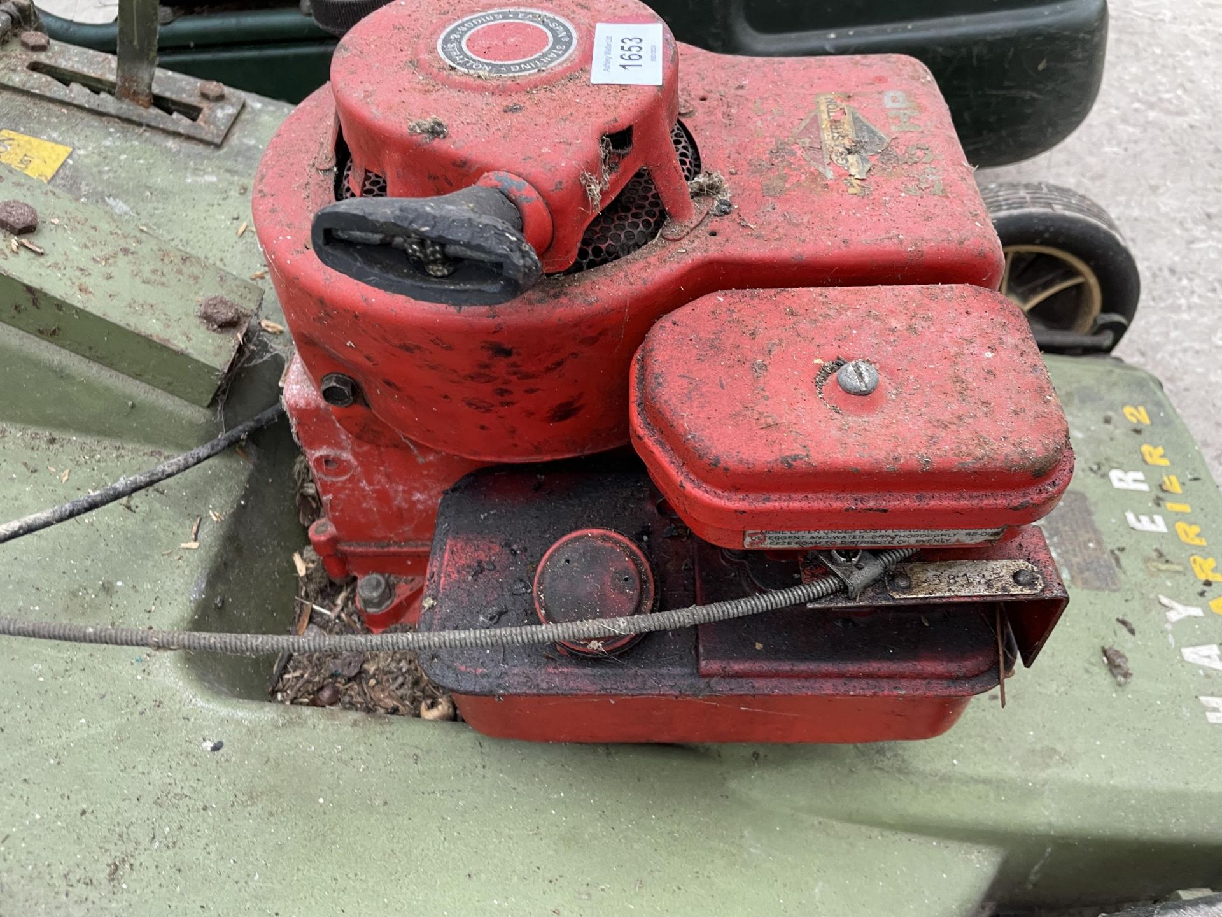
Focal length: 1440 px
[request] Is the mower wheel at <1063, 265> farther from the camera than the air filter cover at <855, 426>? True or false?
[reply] true
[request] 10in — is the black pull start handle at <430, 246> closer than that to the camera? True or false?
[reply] false
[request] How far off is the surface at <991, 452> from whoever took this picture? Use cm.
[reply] Roughly 52.5cm from the viewpoint.
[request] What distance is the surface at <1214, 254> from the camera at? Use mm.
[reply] Roughly 1294mm from the viewpoint.
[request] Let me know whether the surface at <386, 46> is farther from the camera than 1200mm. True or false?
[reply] false
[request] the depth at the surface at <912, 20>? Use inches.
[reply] Roughly 38.8in from the viewpoint.
